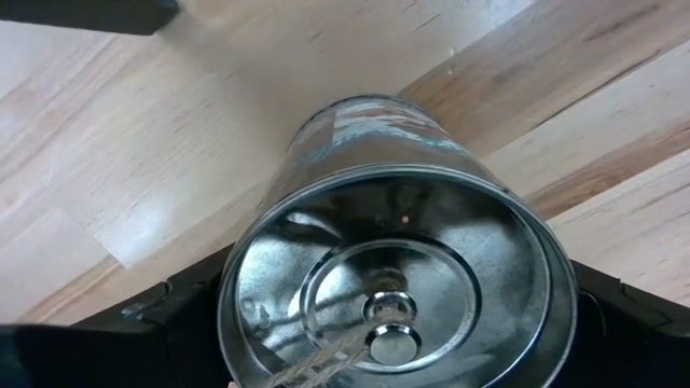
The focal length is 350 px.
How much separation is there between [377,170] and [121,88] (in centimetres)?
12.6

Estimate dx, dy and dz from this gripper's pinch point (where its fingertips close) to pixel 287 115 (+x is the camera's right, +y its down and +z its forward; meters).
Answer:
(-0.034, -0.053, 0.032)

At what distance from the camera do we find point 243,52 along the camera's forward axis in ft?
0.432

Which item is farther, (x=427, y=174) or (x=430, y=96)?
(x=430, y=96)

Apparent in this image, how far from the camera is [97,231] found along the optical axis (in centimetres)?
16.4

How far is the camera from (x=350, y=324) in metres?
0.075

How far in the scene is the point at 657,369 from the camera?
5.6cm

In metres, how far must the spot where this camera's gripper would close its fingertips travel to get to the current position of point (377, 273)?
0.037

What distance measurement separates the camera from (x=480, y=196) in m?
0.069

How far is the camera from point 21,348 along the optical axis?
0.036 m

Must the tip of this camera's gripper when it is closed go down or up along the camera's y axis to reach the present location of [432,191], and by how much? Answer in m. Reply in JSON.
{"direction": "up", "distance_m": 0.020}

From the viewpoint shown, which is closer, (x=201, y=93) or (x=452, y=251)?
(x=452, y=251)

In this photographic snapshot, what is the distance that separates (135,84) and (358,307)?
12.6cm

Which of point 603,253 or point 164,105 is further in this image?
point 603,253

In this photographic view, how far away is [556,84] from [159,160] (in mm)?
167

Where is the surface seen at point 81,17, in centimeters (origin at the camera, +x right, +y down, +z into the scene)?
(-7.1, -4.8, 9.2)

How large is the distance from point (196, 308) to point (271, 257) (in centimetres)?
1.8

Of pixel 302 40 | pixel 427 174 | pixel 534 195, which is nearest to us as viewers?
pixel 427 174

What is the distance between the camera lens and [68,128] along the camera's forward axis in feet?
0.471

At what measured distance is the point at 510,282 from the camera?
7.5cm

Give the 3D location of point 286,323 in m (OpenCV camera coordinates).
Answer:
(-0.013, 0.027, 0.076)

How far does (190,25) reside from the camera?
12.8cm

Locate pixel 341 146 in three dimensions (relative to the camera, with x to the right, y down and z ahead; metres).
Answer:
(-0.001, -0.012, 0.081)

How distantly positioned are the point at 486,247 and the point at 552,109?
99 mm

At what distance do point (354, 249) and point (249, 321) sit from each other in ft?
0.093

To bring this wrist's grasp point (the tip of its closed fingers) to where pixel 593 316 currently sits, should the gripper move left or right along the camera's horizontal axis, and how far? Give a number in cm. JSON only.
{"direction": "right", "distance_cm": 3.9}

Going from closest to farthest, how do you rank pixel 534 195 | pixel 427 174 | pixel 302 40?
pixel 427 174 → pixel 302 40 → pixel 534 195
